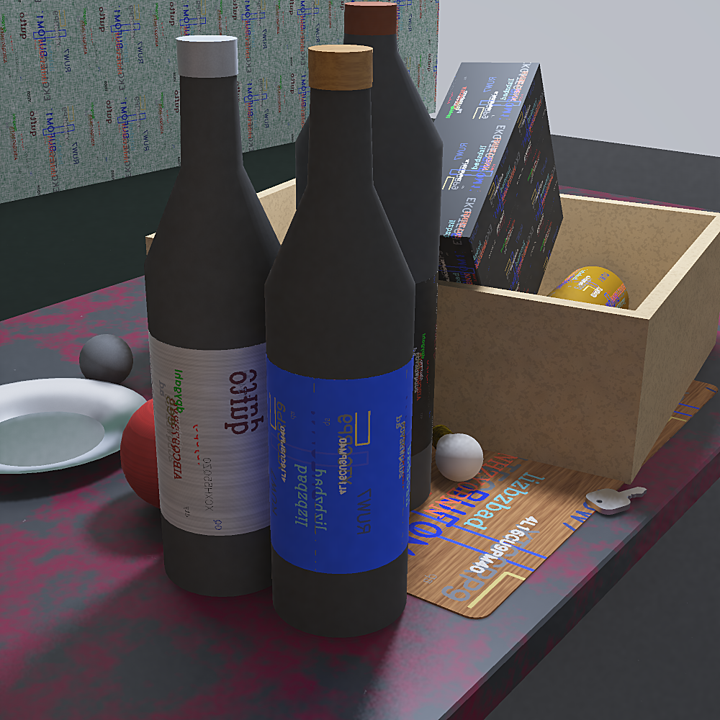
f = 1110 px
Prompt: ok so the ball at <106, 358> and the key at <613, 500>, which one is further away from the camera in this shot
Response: the ball

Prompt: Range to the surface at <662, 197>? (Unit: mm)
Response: 4418mm

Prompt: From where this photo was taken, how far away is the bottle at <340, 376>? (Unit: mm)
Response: 535mm

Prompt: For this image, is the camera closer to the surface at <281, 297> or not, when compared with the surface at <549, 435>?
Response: yes

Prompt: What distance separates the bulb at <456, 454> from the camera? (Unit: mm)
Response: 737mm

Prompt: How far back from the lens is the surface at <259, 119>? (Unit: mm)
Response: 5188mm

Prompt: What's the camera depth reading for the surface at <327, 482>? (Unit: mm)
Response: 557mm

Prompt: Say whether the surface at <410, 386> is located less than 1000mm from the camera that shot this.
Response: yes

